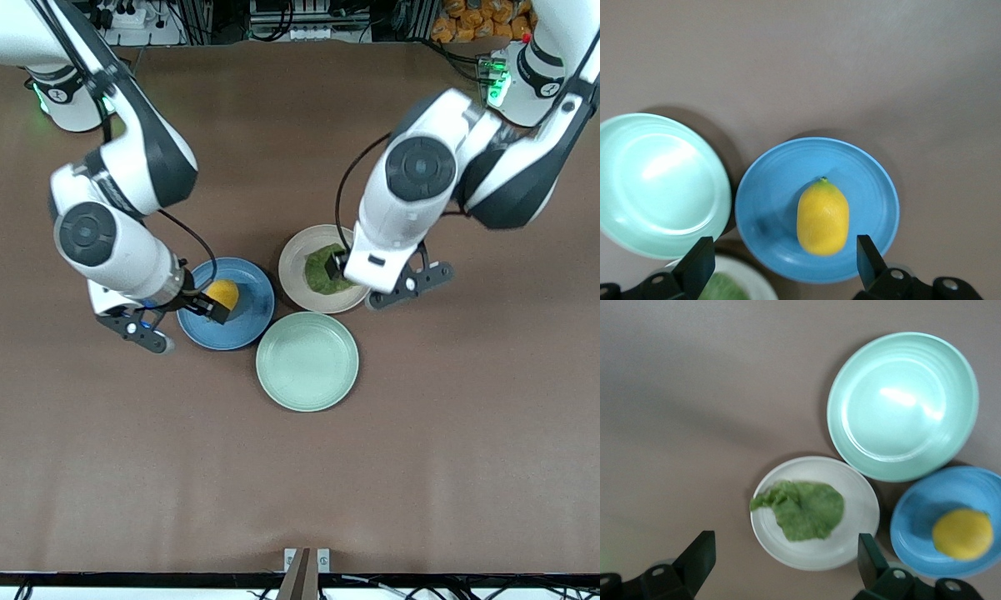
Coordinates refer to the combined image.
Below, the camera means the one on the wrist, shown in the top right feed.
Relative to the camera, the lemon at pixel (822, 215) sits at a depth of 26.2 cm.
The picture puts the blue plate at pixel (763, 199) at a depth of 31.9 cm.
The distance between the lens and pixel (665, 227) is 33.8 cm.
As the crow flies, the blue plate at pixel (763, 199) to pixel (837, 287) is 17.9 cm.
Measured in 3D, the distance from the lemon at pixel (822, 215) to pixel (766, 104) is 14.7 cm.
